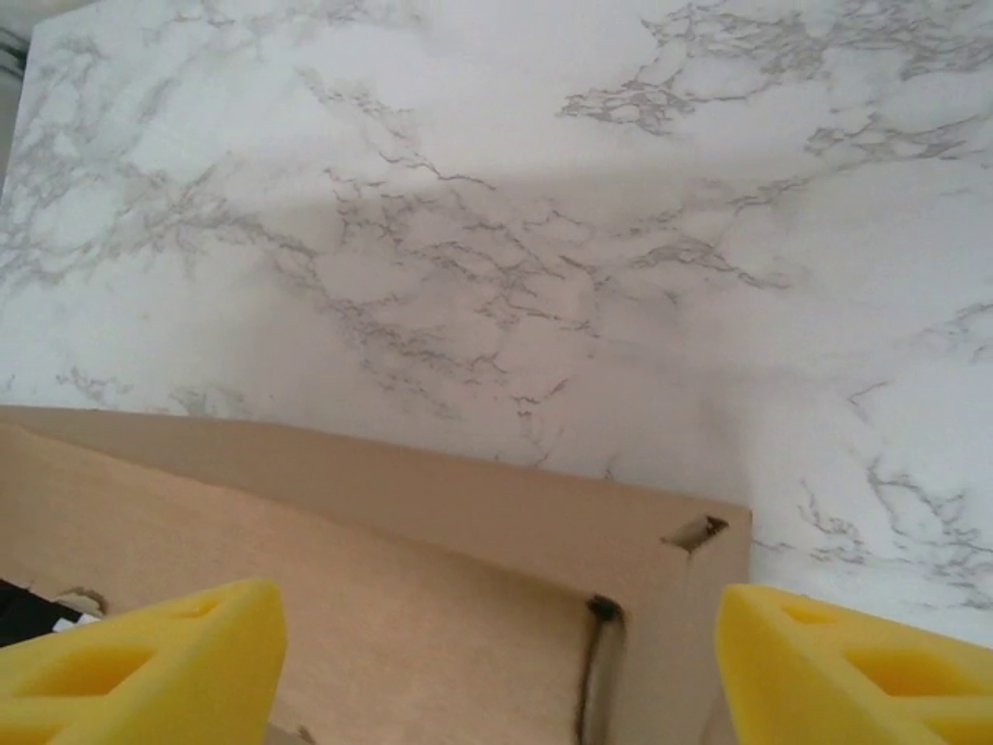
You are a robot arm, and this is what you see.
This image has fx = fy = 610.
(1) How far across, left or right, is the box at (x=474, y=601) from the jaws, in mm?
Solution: Left 5 mm.
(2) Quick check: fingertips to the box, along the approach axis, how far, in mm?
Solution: 17 mm.
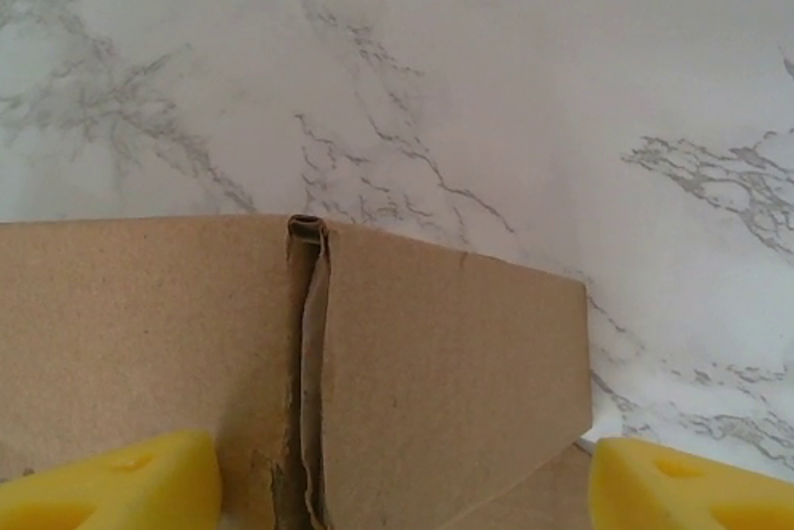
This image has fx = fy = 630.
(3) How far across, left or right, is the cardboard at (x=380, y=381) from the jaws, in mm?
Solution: Left 4 mm.
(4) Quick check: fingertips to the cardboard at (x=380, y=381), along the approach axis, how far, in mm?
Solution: 12 mm.
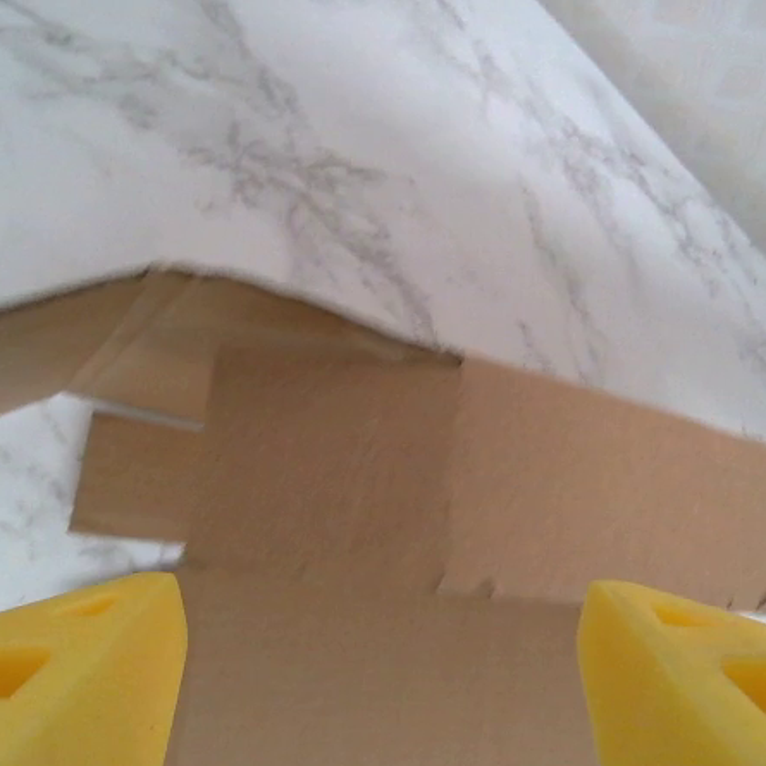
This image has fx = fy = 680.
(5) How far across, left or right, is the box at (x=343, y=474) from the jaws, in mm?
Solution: Left 9 mm.
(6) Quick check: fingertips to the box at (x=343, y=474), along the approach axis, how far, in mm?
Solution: 43 mm.
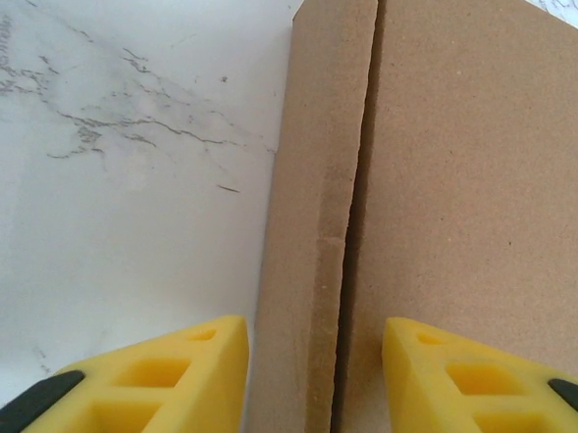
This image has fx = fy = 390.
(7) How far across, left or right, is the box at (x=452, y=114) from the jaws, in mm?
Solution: Right 37 mm.
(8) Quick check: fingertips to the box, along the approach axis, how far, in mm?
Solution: 38 mm.
